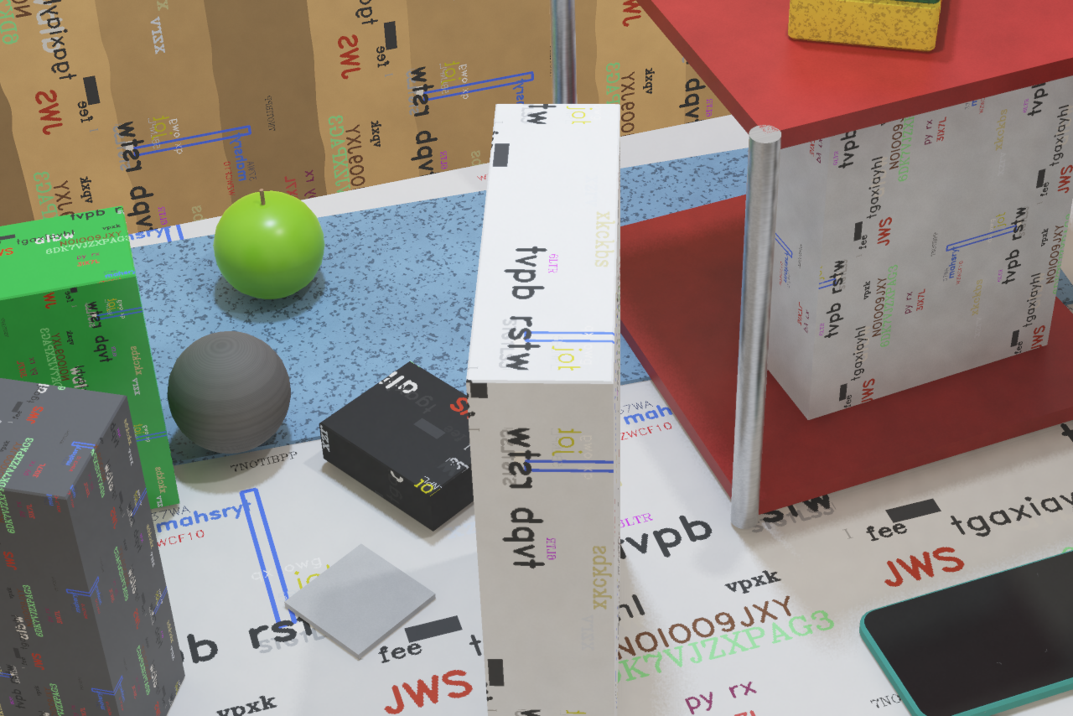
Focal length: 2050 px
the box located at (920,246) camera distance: 1072 mm
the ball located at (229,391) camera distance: 1085 mm
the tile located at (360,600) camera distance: 1041 mm
